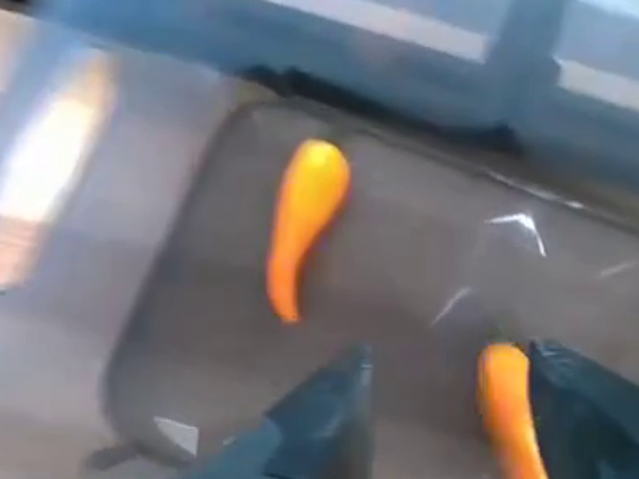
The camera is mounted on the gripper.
- does the smoky grey bin @ <414, 299> exceed 36 cm in distance from the camera
- no
- Compare the point at <404, 247> with the point at <20, 2>: which one is closer to the camera?
- I'd say the point at <404, 247>.
- How far is the smoky grey bin @ <414, 299> away from the point at <67, 22> (cm)?
- 15.1 cm or so.
- So which is further, the point at <555, 449> or the point at <535, 231>?
- The point at <535, 231>, it's more distant.
- How far does the point at <184, 11> lie from the point of view of this shot (cm)?
- The depth is 20.0 cm.
- How far from the camera would you say the point at <67, 22> is (cm)?
- Somewhere near 21.6 cm.
- how far away is the point at <492, 152> from the camera in this shot
Measure in cm.
- Somewhere near 19.2 cm.
- In three-dimensional space, how far apart are the point at <20, 2> and the point at <555, 449> (cm)?
- Around 22.0 cm, point to point.
